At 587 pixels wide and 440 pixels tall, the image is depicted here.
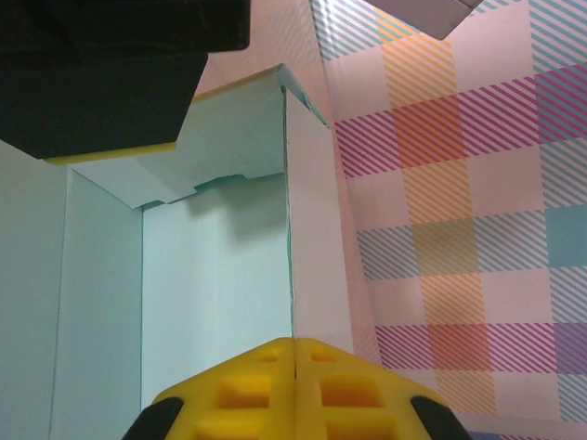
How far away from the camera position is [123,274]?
0.586 feet

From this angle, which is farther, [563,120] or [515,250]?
[515,250]

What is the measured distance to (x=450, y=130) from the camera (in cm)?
50.3

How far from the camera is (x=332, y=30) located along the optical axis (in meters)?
0.51

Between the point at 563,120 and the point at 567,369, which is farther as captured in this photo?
the point at 567,369

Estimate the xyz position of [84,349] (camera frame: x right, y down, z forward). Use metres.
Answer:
(-0.087, 0.054, 0.149)

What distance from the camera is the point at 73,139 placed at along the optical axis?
0.09 meters

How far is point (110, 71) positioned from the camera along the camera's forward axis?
2.82 inches

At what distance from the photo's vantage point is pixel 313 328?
103mm

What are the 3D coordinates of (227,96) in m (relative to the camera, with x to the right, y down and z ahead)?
(-0.022, -0.041, 0.121)

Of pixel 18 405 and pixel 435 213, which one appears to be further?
pixel 435 213

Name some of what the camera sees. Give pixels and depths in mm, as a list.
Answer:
- plaid backdrop [461,229]: 537 mm

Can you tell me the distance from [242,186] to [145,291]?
0.259 feet

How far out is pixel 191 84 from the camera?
0.08 metres

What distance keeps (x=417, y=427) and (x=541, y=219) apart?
1.796 feet

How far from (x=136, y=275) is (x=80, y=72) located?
13.7 centimetres

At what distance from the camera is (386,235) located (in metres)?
0.58

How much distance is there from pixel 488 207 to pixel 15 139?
1.804 ft
